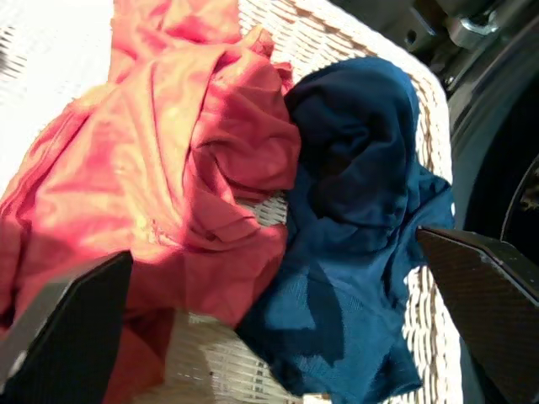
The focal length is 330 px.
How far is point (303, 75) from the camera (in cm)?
30.1
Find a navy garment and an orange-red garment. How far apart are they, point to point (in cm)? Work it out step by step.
Navy garment: pixel (324, 326), depth ≈ 21.1 cm
Orange-red garment: pixel (143, 168), depth ≈ 19.2 cm
Gap across the image ≈ 14.7 cm
Depth gap = 21.1 - 19.2 = 1.9 cm
Total distance = √(gap across the image² + depth gap²) = √(14.7² + 1.9²) = 14.8 cm
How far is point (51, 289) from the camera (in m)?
0.07
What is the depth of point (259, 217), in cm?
25.0
